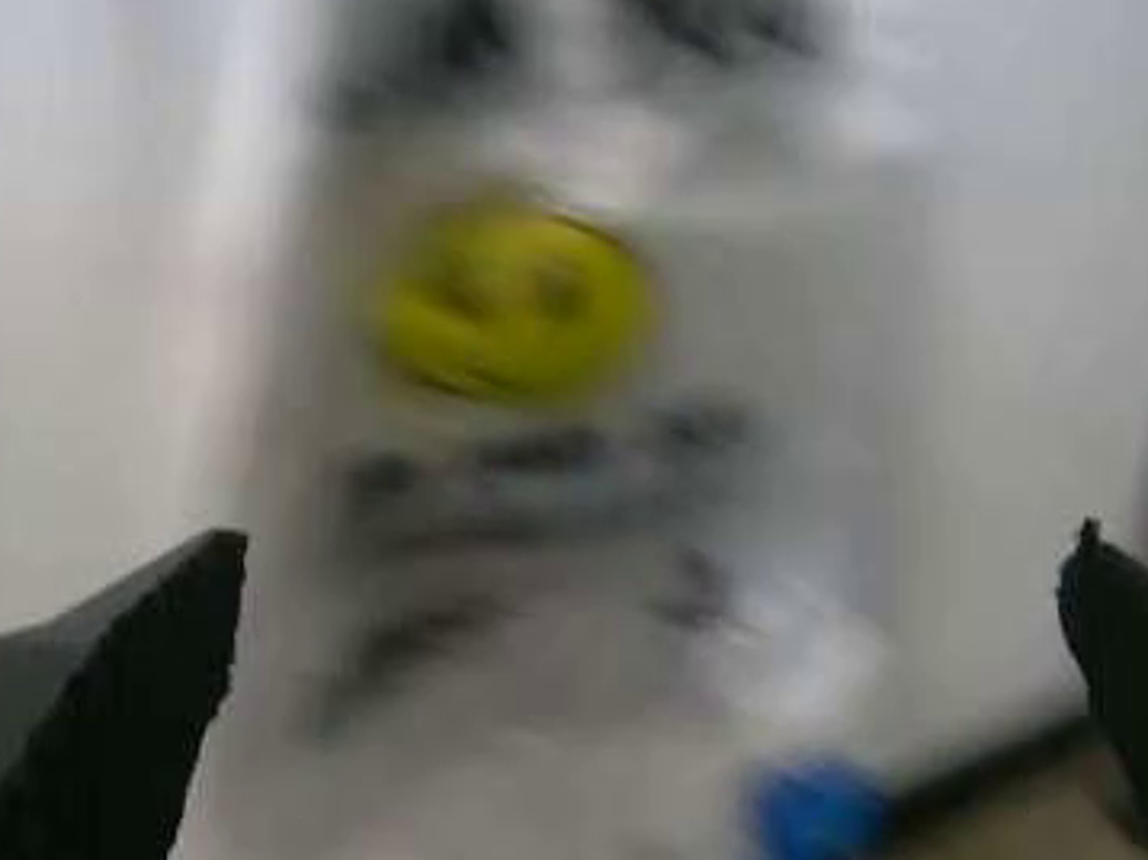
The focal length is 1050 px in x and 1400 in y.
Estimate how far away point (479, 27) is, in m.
0.38
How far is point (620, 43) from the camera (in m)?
0.39
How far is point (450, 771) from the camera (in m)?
0.53
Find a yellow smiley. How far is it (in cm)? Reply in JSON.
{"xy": [521, 306], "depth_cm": 42.0}
